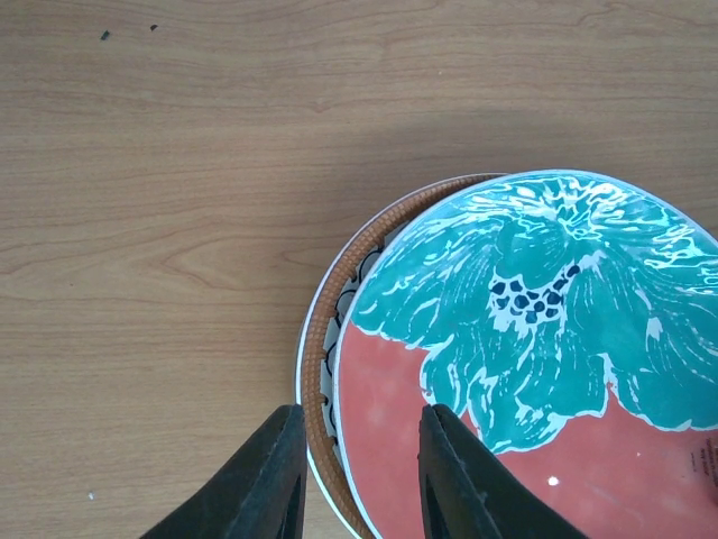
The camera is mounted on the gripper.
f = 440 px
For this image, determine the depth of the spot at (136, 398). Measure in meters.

about 0.245 m

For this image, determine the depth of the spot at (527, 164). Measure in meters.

about 0.280 m

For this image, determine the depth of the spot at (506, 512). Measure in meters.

about 0.053 m

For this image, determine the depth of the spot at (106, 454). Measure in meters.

about 0.241 m

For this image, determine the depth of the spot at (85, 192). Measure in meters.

about 0.256 m

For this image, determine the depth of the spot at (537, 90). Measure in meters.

about 0.286 m

